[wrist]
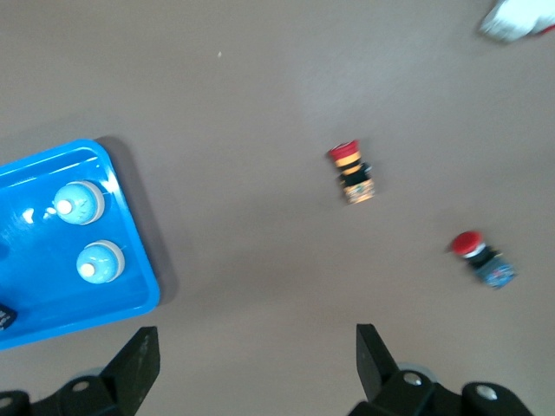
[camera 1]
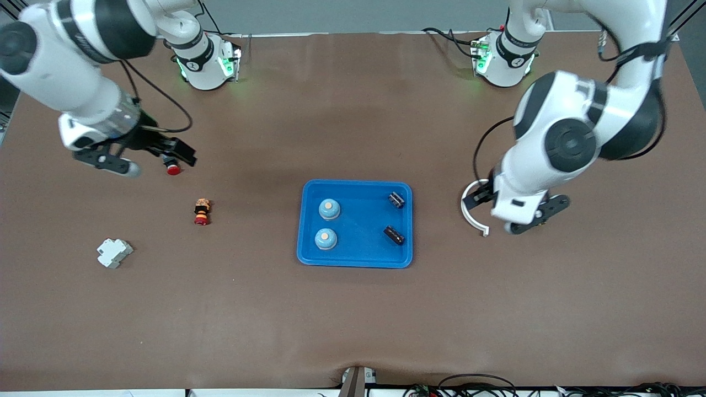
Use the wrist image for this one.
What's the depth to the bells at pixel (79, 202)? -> 460 mm.
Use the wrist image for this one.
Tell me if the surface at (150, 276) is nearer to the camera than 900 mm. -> yep
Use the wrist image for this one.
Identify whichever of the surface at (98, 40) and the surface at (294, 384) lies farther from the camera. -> My answer is the surface at (294, 384).
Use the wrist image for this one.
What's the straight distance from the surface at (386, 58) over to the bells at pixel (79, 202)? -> Just about 453 mm.
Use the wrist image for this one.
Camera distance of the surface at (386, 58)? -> Roughly 426 mm.
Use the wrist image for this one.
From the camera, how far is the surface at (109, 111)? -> 470 mm or so.
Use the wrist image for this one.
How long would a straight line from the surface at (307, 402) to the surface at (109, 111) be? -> Approximately 531 mm.
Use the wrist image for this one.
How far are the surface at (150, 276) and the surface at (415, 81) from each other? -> ~446 mm
